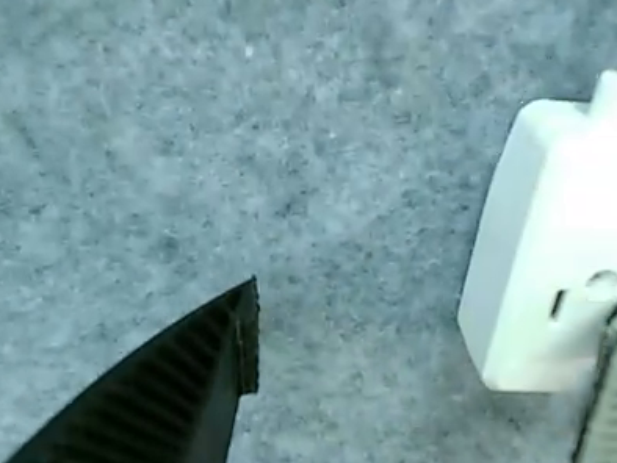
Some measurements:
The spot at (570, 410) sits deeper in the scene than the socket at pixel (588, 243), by 40 mm.
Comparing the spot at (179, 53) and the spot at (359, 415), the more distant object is the spot at (359, 415).
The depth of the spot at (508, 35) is 105 mm.
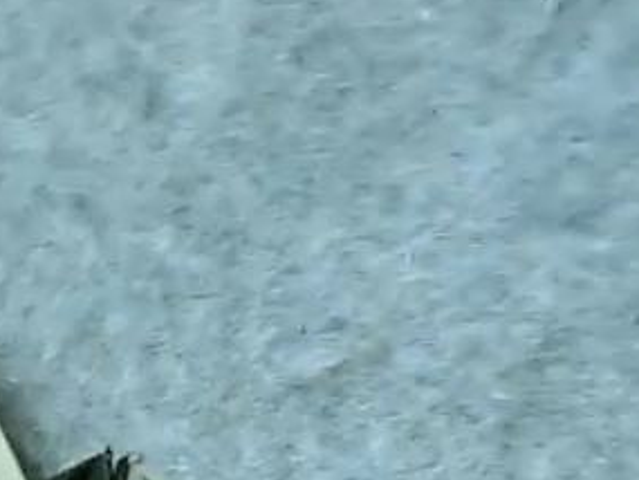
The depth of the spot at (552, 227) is 178 mm.
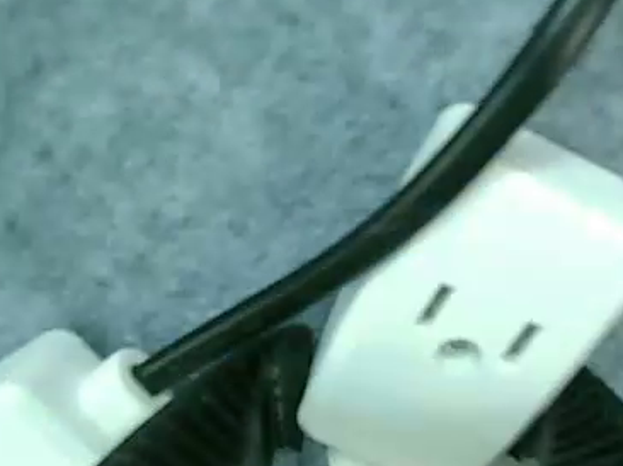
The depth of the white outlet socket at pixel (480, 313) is 107 mm.
